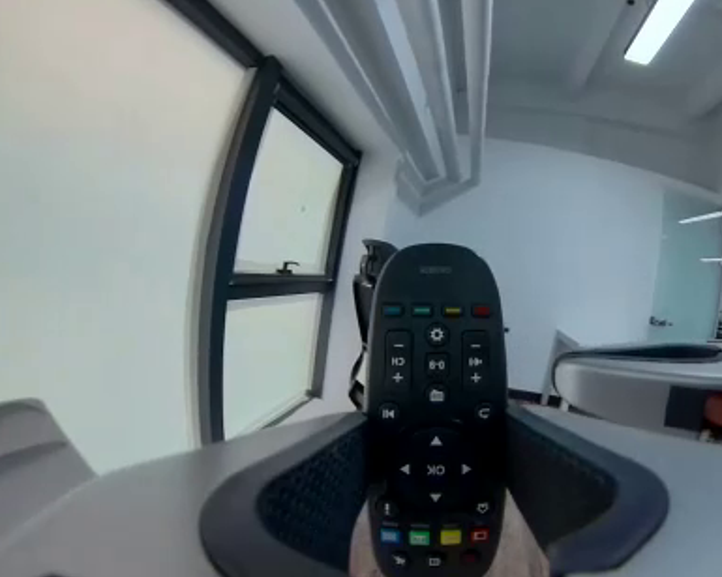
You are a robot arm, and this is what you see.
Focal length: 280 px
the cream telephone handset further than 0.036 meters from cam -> can't see any cream telephone handset
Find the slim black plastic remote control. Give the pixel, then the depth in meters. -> (434, 407), 0.09 meters
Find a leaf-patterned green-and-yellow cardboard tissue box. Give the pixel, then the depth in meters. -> leaf-patterned green-and-yellow cardboard tissue box not visible
